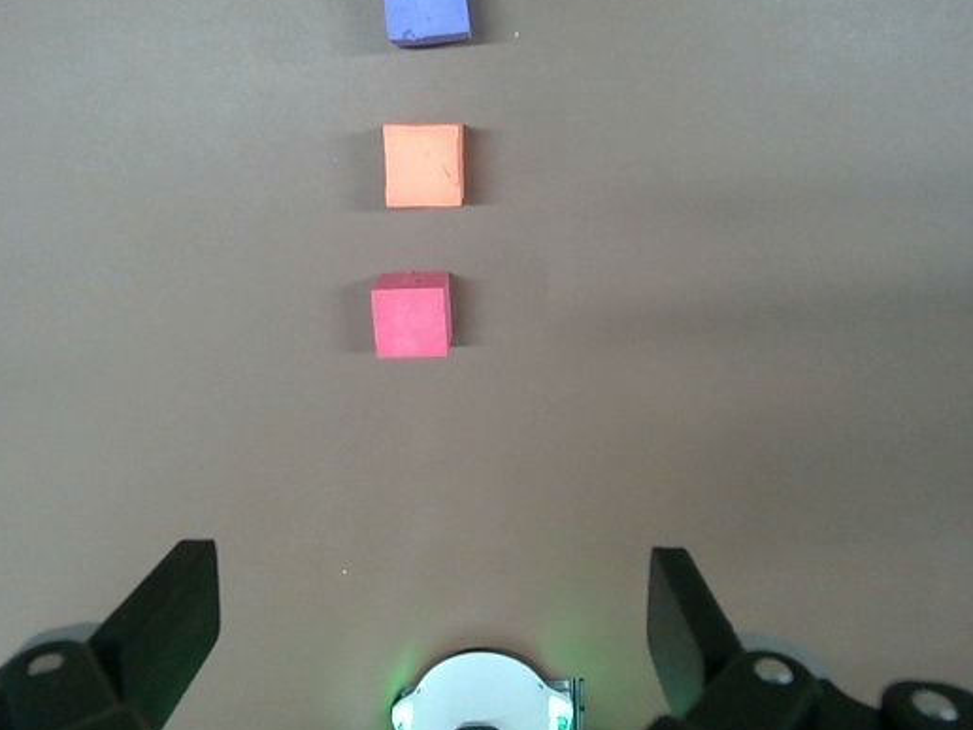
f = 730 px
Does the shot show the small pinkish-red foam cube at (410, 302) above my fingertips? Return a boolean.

True.

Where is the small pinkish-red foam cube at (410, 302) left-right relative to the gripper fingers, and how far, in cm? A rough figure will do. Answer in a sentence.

The side offset from the fingertips to the small pinkish-red foam cube at (410, 302) works out to 5 centimetres to the left.

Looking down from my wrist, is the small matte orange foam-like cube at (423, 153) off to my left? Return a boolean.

true

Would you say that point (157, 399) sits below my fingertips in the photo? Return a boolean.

False.

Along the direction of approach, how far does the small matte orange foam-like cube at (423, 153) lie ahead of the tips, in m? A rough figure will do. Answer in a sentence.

The fingertips would come level with the small matte orange foam-like cube at (423, 153) after a forward move of 0.41 metres.

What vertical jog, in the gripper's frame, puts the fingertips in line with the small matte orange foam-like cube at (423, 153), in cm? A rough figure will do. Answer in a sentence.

The gripper's vertical error to the small matte orange foam-like cube at (423, 153), expressed in its own frame, is 15 centimetres up.

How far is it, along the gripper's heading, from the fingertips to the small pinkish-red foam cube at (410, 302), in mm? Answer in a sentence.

Along the tool axis, the small pinkish-red foam cube at (410, 302) sits beyond the tool tip by 438 millimetres.

